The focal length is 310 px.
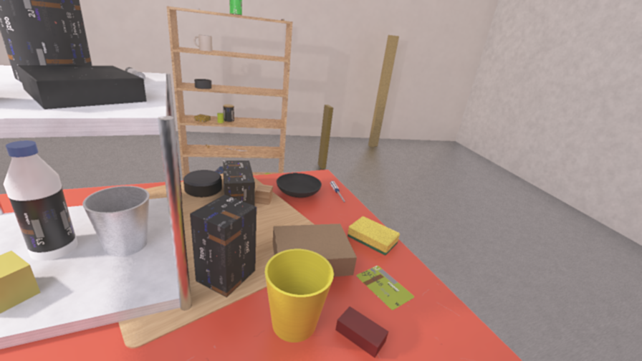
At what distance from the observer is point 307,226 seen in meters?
0.582

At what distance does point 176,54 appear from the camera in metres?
1.945

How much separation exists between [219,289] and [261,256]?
104 millimetres

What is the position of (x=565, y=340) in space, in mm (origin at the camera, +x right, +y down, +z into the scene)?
(1066, 698, 1358)

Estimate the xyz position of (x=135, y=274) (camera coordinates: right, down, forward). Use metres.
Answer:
(-0.274, 0.139, 0.461)

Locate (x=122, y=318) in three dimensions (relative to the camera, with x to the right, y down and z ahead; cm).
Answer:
(-26.0, 18.1, 40.9)

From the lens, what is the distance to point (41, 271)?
0.448 meters

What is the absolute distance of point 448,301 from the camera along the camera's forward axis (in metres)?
0.507

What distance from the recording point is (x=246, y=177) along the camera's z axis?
27.25 inches

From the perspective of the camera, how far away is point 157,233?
55.1 centimetres

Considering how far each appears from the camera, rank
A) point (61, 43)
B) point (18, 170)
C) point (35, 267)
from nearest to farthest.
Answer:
point (61, 43) → point (18, 170) → point (35, 267)

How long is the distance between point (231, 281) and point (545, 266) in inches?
79.81

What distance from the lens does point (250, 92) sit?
2.073 meters

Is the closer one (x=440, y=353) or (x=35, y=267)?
(x=440, y=353)

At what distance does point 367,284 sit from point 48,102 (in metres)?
0.478

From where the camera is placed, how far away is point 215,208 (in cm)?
45.0

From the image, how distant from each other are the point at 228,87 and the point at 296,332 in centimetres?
200.6

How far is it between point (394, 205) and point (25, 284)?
2.110 metres

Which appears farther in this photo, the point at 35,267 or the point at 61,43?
the point at 35,267

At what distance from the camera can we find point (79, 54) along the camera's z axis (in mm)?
394

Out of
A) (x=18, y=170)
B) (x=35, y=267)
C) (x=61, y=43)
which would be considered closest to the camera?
(x=61, y=43)

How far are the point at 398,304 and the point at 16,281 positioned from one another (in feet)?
1.684
